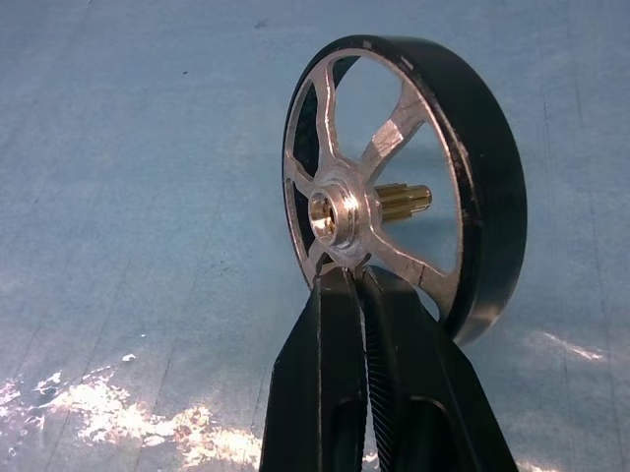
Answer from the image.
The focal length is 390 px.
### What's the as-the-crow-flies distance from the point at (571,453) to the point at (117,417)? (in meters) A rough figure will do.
~0.16 m

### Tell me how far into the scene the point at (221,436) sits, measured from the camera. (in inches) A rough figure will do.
It's roughly 6 in from the lens.

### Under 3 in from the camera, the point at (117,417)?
nope

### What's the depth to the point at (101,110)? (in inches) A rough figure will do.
The camera is 9 in from the point at (101,110).

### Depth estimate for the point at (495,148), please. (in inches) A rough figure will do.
3 in, roughly.

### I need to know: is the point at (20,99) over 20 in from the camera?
nope

